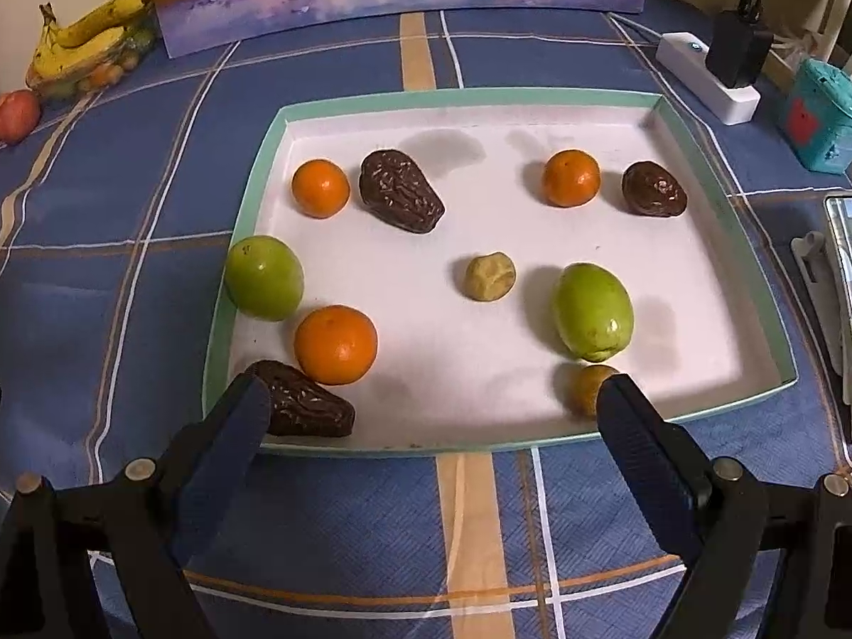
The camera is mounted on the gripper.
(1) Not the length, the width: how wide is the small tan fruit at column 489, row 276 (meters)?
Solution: 0.027
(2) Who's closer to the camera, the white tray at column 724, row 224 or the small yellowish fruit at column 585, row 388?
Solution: small yellowish fruit
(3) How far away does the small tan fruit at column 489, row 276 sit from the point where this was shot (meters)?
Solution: 0.212
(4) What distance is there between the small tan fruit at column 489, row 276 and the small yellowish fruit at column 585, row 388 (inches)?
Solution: 2.8
